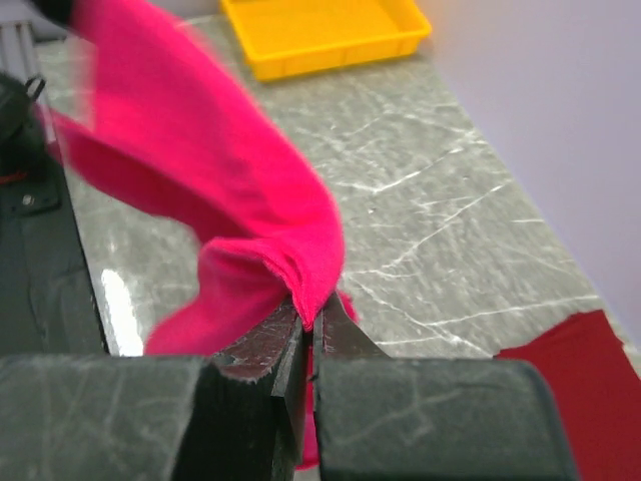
> Which is farther out, the spot at pixel (154, 68) or the spot at pixel (502, 133)?
the spot at pixel (502, 133)
> Is the spot at pixel (513, 99) nearer to the point the photo was taken from than the spot at pixel (243, 141)?
no
> Quick sanity check: the spot at pixel (360, 20) more than 200 centimetres out from the camera?
no
> What distance separates the spot at pixel (38, 82) from the camera, in cm?
62.6 centimetres
> Given 200 centimetres, is the spot at pixel (530, 156) nearer the camera than that?
yes
> Distance between the spot at pixel (502, 133) and the spot at pixel (513, 99) please
In cm, please.
6.4 centimetres
